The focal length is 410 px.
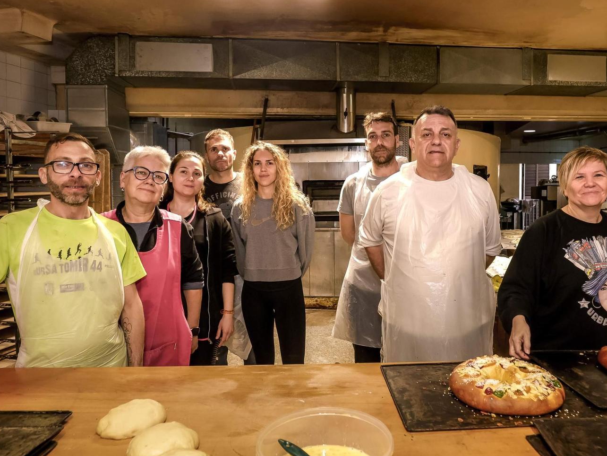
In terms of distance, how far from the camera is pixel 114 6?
351cm

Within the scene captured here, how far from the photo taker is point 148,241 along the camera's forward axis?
191 centimetres

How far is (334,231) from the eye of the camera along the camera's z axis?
5018mm

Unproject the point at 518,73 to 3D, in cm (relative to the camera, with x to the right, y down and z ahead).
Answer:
(247, -178, 460)

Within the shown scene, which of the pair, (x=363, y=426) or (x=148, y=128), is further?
(x=148, y=128)

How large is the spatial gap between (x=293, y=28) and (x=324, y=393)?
3.75 metres

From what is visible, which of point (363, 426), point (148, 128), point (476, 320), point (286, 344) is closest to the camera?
point (363, 426)

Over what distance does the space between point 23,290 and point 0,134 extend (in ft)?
8.99

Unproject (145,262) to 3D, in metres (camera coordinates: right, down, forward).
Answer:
(-0.70, 0.15, 1.87)

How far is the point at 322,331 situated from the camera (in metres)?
4.30

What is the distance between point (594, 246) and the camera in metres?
1.61

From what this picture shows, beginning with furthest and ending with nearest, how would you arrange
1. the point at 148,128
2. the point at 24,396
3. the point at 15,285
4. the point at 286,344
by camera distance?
the point at 148,128 → the point at 286,344 → the point at 15,285 → the point at 24,396

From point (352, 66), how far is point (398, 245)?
3.12 m

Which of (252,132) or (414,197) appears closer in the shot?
(414,197)

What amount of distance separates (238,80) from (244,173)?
2.28 m

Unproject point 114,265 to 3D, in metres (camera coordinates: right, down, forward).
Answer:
(-0.69, 0.13, 1.53)

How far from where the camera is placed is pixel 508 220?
8.17 meters

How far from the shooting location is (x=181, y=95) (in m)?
4.90

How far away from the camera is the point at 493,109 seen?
17.3 ft

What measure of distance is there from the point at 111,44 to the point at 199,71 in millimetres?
929

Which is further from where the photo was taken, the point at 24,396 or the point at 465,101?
the point at 465,101

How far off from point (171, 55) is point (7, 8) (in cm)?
142

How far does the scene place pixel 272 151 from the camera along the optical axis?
249 centimetres
